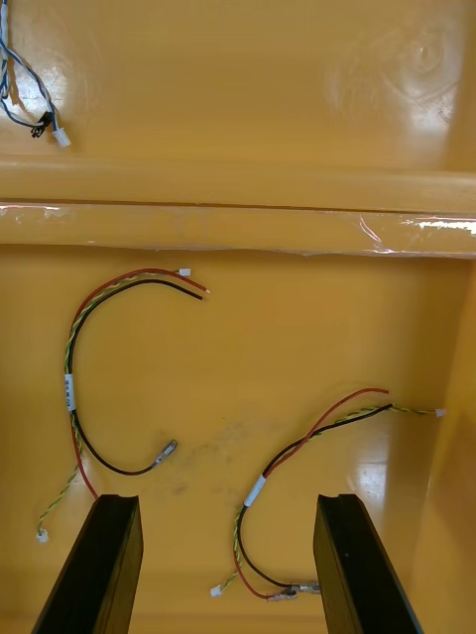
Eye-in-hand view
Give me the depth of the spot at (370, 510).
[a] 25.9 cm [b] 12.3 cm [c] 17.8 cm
[a] 25.9 cm

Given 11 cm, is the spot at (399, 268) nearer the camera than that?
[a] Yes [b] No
[b] No

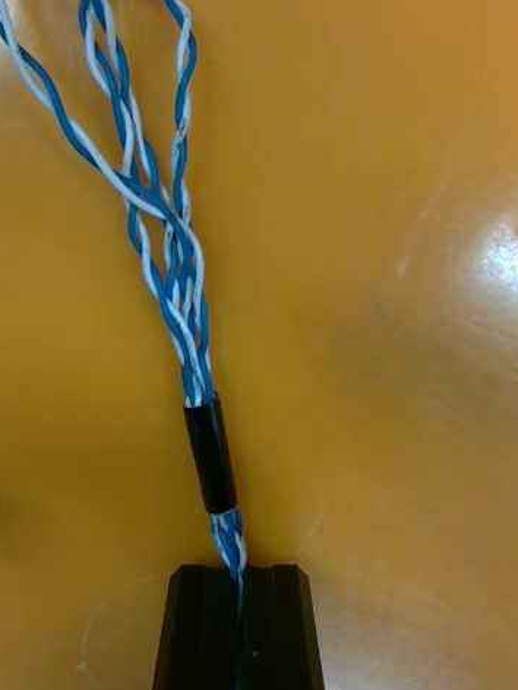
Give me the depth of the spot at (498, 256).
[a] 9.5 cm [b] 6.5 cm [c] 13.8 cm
[a] 9.5 cm

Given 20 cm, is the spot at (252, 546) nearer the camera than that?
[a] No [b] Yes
[b] Yes

